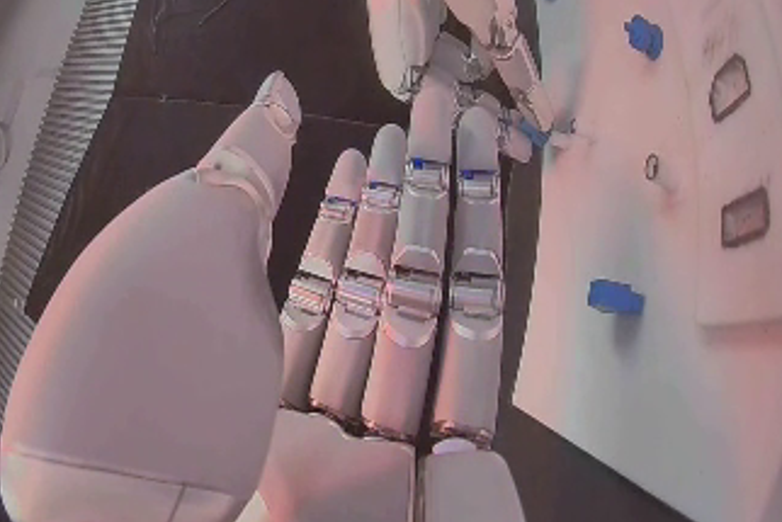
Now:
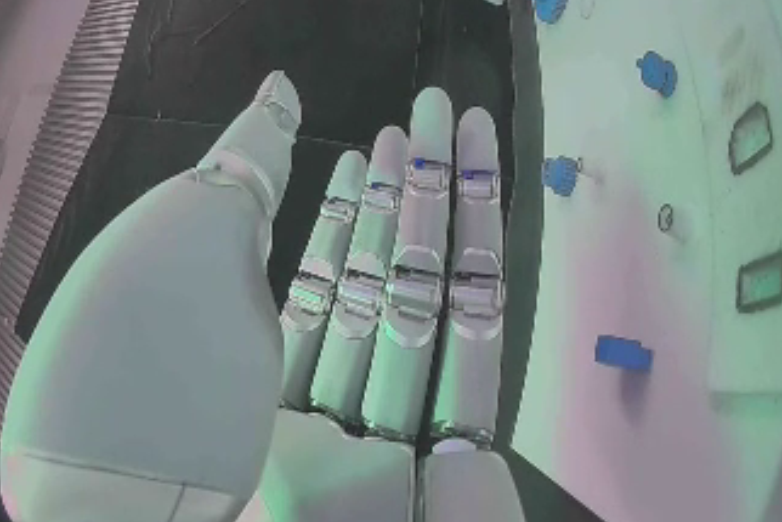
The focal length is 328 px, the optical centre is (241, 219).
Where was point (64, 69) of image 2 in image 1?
[69, 52]
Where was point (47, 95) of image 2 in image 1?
[52, 79]
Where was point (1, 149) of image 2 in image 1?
[7, 134]
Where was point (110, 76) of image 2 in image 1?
[115, 58]
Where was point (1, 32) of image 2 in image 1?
[5, 18]
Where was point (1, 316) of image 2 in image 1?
[10, 298]
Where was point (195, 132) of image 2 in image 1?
[201, 111]
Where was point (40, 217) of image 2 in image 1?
[48, 200]
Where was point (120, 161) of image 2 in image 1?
[126, 141]
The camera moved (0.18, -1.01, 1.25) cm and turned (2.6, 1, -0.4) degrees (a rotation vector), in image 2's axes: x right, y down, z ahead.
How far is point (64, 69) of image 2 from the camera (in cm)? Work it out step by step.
Match in image 1: (69, 52)
Lens distortion: too large to triangulate
Depth by eye ≈ 144.2 cm
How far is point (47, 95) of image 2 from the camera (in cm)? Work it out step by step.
Match in image 1: (52, 79)
Lens distortion: too large to triangulate
Depth by eye ≈ 143.1 cm
